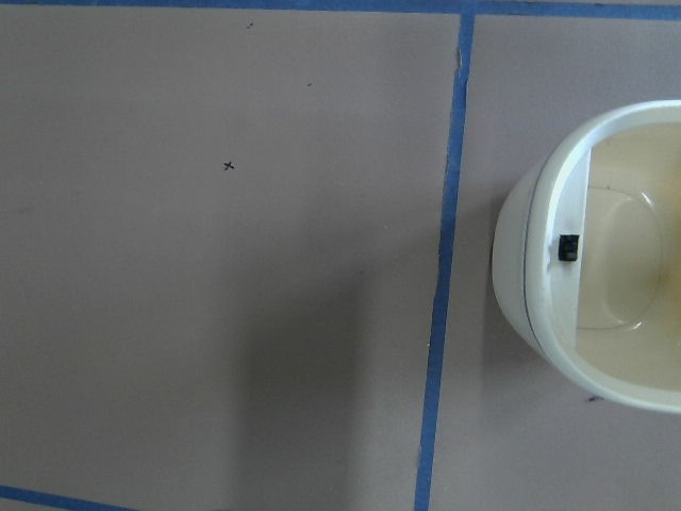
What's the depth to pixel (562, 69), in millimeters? 344 millimeters
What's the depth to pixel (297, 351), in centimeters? 36.9 centimeters
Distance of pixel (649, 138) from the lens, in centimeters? 23.9 centimeters
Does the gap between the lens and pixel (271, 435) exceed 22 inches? no
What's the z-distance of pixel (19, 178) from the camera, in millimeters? 399 millimeters
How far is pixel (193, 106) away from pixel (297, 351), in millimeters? 204 millimeters
